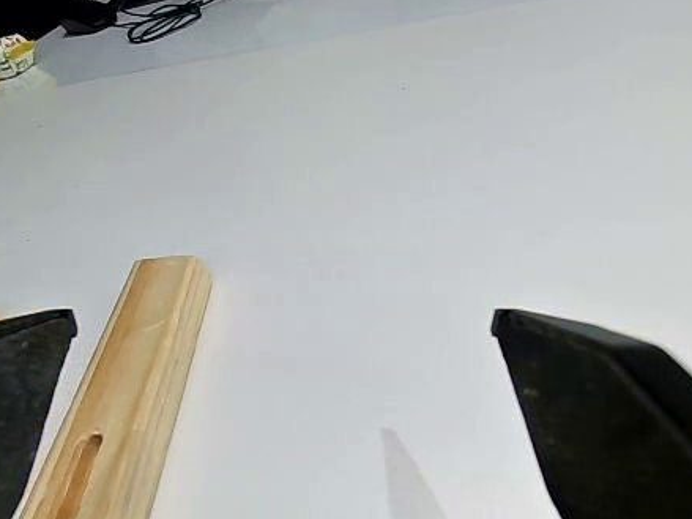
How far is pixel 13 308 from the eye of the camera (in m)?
0.244

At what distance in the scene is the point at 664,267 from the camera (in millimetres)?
184

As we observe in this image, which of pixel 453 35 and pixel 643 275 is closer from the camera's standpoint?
pixel 643 275

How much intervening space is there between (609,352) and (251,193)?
0.237 m

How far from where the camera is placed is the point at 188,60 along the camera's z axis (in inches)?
19.35

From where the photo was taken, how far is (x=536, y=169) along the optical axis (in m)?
0.241

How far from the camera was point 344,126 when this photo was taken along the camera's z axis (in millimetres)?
317

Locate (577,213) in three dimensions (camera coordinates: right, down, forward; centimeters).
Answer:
(9.5, -1.8, 21.3)

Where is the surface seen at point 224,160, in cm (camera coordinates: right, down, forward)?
(-8.2, -6.6, 31.9)

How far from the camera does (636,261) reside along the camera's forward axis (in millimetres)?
189

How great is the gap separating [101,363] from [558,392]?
0.521ft

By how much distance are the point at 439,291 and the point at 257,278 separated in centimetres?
8.4

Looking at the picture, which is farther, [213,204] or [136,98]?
[136,98]

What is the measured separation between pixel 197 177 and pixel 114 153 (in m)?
0.105

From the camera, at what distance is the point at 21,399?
7.3cm

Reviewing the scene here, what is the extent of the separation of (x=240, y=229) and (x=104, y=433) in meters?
0.132

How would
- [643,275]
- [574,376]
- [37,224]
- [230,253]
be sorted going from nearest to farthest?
[574,376] → [643,275] → [230,253] → [37,224]

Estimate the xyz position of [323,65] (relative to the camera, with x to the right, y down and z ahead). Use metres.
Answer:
(-0.019, -0.156, 0.400)

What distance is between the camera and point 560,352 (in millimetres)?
80

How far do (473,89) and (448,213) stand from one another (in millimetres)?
122

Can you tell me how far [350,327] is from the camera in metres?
0.191

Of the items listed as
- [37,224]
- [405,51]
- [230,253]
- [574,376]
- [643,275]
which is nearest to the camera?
[574,376]

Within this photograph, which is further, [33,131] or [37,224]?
[33,131]
